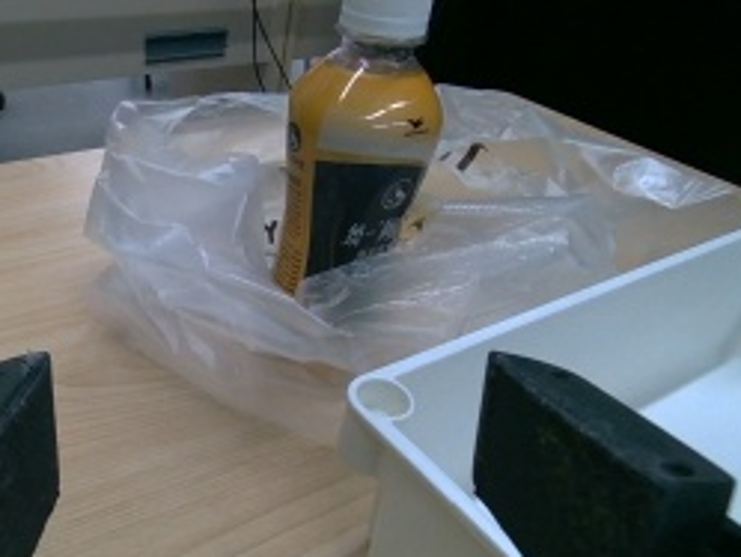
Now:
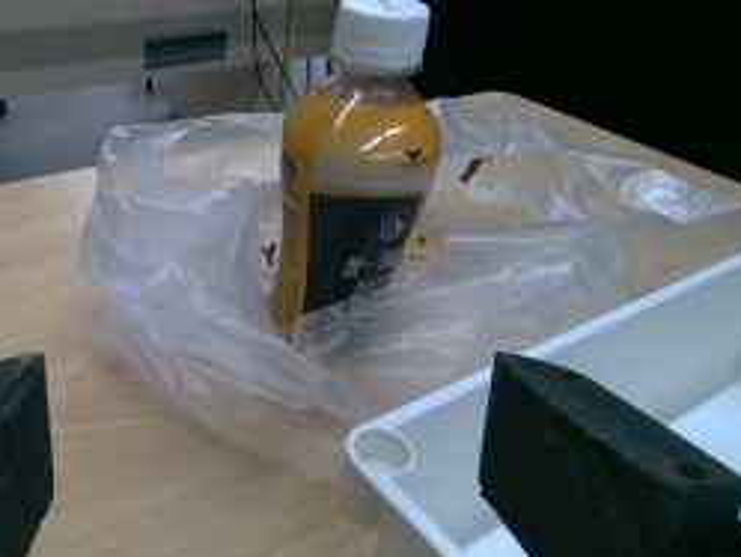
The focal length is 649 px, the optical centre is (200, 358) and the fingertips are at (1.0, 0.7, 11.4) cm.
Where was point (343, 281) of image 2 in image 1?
[345, 249]
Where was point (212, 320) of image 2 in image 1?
[219, 277]
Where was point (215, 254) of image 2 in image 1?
[222, 219]
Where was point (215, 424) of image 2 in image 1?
[218, 387]
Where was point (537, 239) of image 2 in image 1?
[533, 209]
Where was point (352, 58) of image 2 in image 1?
[360, 28]
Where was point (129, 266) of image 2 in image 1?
[137, 228]
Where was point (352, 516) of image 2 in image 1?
[352, 464]
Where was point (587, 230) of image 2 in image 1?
[582, 203]
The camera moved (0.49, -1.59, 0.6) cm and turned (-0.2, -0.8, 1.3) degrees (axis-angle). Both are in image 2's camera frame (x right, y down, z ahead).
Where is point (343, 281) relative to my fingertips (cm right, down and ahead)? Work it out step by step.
Match in image 1: (345, 249)
Lens distortion: small
Without the rotation = (345, 249) rotated by (0.2, 0.8, -1.3) degrees = (352, 243)
Parallax in y = 243 − 281 = -38 px
Pixels from centre = 243 − 358 = -115 px
Depth = (focal length × move down − pixels from centre × move ahead) / parallax = (649 × (-1.59) − (-115) × 0.6) / (-38) = (-1031.91 − (-69)) / (-38) = -962.91 / (-38) = 25.3 cm
Right of the camera = (x − centre x) × depth / focal length = (343 − 200) × 25.3 / 649 = 5.6 cm
Down from the camera = (y − centre y) × depth / focal length = (281 − 358) × 25.3 / 649 = -3.0 cm
Offset = (right, down, depth) − fingertips = (5.6, -3.0, 25.3) − (1.0, 0.7, 11.4) = (4.6, -3.7, 13.9) cm
Between the fingers? no
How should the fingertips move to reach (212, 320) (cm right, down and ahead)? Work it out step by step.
Match in image 1: (219, 277)
Lens distortion: small
Without the rotation = (219, 277) rotated by (0.2, 0.8, -1.3) degrees = (226, 274)
Parallax in y = 274 − 320 = -46 px
Pixels from centre = 274 − 358 = -84 px
Depth = (focal length × move down − pixels from centre × move ahead) / parallax = (649 × (-1.59) − (-84) × 0.6) / (-46) = (-1031.91 − (-50.4)) / (-46) = -981.51 / (-46) = 21.3 cm
Right of the camera = (x − centre x) × depth / focal length = (212 − 200) × 21.3 / 649 = 0.4 cm
Down from the camera = (y − centre y) × depth / focal length = (320 − 358) × 21.3 / 649 = -1.2 cm
Offset = (right, down, depth) − fingertips = (0.4, -1.2, 21.3) − (1.0, 0.7, 11.4) = (-0.6, -1.9, 9.9) cm
Between the fingers? no
